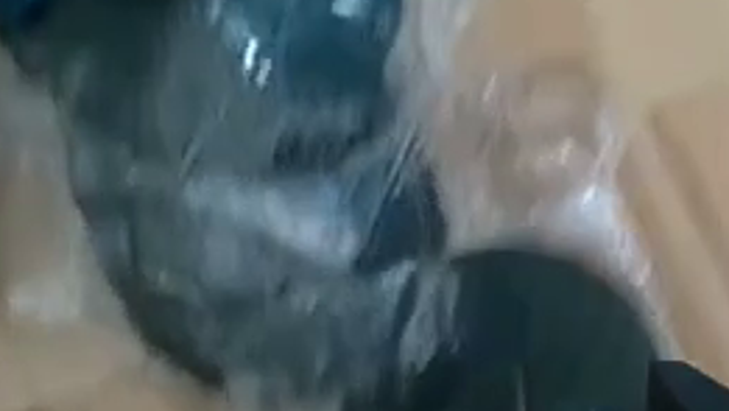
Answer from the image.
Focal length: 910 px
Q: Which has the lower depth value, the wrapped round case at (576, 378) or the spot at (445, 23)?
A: the wrapped round case at (576, 378)
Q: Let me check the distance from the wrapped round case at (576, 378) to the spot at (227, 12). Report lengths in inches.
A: ~4.3 inches
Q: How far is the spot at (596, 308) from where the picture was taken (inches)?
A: ~7.6 inches
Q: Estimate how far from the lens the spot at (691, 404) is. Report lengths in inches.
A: ~3.4 inches
